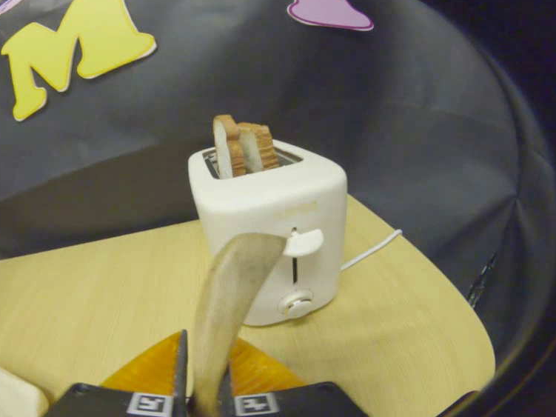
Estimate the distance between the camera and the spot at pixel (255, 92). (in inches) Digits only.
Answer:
13.1
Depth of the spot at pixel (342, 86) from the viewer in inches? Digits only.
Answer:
13.7
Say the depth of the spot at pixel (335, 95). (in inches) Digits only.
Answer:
14.2
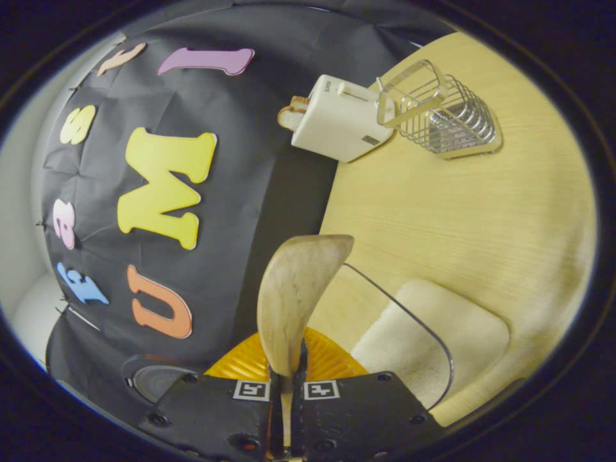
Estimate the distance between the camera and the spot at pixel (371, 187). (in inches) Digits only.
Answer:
16.4
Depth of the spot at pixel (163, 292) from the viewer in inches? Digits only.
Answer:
22.3
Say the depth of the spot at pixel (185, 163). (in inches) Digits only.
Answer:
18.5
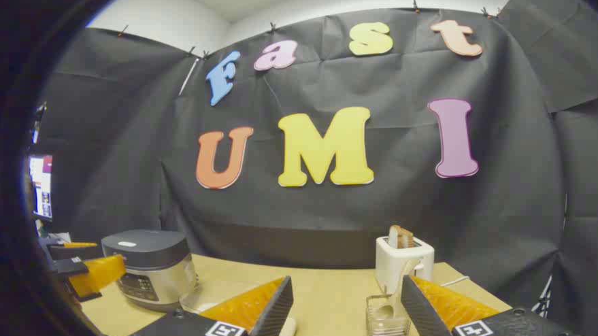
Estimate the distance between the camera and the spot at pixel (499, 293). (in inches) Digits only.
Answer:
16.3
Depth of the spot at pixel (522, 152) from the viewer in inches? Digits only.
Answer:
18.7
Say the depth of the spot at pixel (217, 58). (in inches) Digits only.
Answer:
48.7
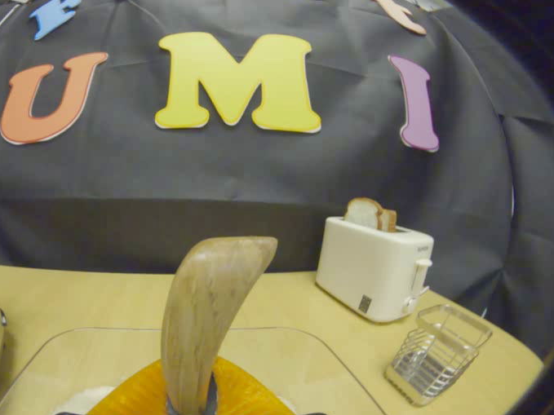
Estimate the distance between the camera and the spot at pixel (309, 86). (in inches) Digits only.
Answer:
22.7
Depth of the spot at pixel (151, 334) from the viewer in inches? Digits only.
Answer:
10.7
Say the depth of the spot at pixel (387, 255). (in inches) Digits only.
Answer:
15.9
